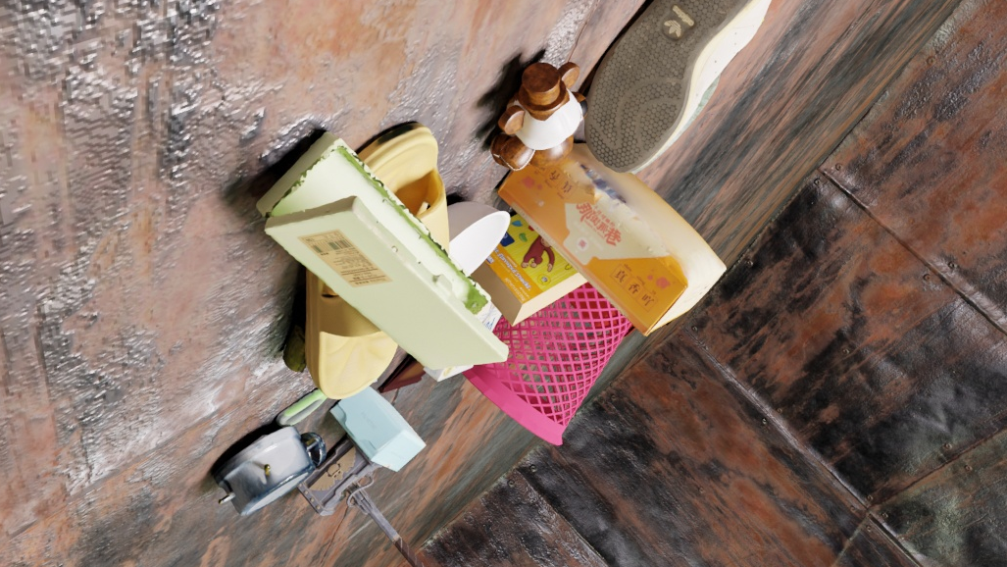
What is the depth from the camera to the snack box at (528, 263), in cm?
92.2
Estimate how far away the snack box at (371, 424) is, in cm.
105.3
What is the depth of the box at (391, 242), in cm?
58.3
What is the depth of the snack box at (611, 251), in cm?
85.8
